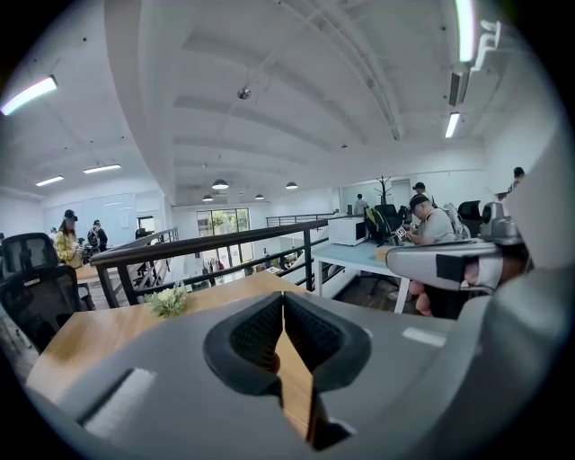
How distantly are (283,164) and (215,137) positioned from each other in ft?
11.66

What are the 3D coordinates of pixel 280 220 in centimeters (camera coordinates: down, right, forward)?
(-42.0, -22.7, 755.3)

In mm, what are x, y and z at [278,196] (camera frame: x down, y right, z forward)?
(-1833, -337, 7675)

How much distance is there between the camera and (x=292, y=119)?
11.006ft

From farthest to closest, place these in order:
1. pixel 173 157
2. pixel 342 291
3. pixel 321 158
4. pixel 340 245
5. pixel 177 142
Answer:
pixel 321 158 > pixel 173 157 > pixel 177 142 > pixel 342 291 > pixel 340 245

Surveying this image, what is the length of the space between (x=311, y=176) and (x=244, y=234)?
6586 mm

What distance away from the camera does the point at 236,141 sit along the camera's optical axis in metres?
3.99

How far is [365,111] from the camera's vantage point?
9.111 ft

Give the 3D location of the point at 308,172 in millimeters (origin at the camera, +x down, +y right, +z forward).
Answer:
(-2911, 1234, 6676)

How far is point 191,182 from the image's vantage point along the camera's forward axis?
5344 mm

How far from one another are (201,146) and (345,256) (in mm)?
5140

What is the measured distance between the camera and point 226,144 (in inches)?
156.62

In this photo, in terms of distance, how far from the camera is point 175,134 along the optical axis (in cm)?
276.2

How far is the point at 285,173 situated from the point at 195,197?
4.83m

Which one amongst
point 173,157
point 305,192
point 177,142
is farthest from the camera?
point 305,192

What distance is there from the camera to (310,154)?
5.78 meters

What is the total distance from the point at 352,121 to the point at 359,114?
0.42 m

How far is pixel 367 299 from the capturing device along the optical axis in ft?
5.09

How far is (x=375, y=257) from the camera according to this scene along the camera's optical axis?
912 mm

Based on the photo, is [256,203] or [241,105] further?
[256,203]

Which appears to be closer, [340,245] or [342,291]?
[340,245]

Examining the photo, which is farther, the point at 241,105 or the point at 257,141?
the point at 257,141

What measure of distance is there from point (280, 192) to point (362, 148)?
15.458 ft
